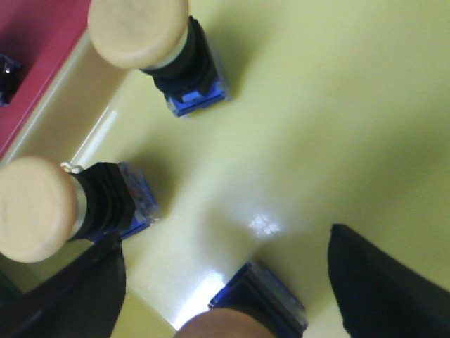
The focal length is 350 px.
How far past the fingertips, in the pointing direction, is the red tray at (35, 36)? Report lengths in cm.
Roughly 14.3 centimeters
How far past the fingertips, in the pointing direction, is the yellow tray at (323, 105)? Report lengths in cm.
Roughly 8.3 centimeters
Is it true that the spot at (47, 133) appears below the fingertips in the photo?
No
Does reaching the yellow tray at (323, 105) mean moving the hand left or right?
Right
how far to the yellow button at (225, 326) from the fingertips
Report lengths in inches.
Roughly 1.0 inches
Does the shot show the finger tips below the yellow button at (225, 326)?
No
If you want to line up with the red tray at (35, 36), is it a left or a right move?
Left
